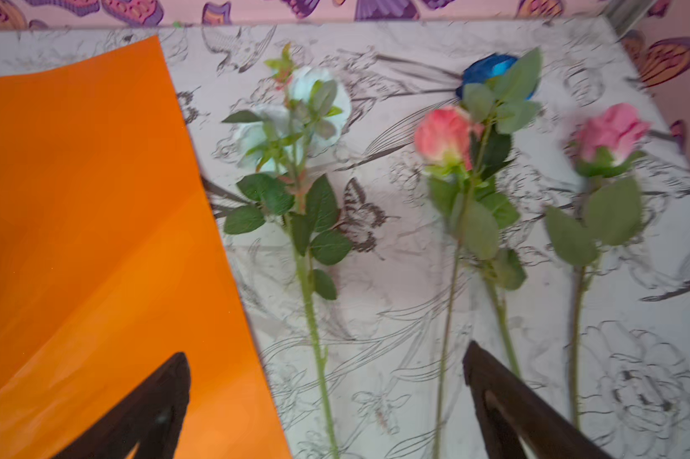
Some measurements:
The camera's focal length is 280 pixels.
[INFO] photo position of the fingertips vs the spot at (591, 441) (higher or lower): higher
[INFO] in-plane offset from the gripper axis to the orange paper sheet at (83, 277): left: 0.235 metres and down: 0.093 metres
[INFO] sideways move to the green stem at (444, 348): right: 0.103 metres
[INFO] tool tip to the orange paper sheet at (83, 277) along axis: 0.157 metres
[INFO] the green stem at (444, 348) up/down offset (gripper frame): down: 0.122 metres
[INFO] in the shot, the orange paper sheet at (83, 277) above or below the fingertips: above
